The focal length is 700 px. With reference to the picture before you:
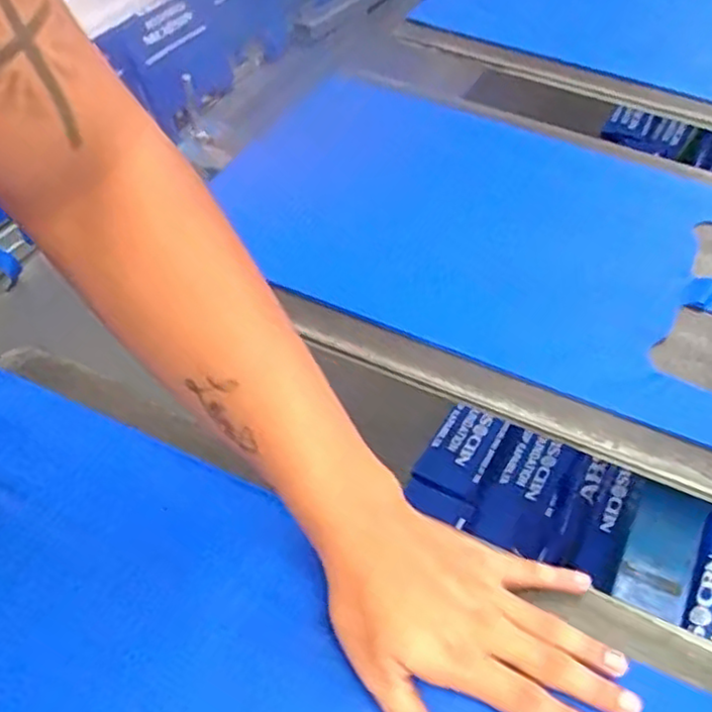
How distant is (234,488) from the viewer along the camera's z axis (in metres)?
0.46

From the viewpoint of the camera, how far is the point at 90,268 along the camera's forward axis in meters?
0.37

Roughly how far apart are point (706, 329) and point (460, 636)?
1.166 ft

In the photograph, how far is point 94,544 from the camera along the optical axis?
44.7 centimetres

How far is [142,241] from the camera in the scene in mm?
355

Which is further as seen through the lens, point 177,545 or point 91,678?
point 177,545

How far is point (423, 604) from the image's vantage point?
0.36m

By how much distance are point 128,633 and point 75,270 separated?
207 millimetres

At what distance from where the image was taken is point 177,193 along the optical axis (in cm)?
36.9

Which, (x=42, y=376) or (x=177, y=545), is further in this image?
(x=42, y=376)

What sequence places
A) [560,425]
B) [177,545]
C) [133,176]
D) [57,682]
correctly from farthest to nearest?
[560,425], [177,545], [57,682], [133,176]

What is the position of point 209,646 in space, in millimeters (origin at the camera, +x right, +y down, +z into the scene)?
(-83, 167, 401)

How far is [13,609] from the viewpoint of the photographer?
42.2 cm

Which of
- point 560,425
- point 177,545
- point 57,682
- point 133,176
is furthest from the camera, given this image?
point 560,425

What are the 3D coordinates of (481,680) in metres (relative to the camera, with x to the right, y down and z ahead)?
(0.066, 0.172, 0.356)

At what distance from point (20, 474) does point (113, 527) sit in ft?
0.26

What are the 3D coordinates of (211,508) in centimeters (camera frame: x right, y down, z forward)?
(-9.1, 9.8, 45.0)

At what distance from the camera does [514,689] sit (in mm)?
354

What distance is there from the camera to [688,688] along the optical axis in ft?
1.19

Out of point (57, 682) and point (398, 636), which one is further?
point (57, 682)

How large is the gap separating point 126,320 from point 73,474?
15.4 cm

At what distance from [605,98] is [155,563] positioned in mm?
712

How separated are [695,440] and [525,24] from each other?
1.01m
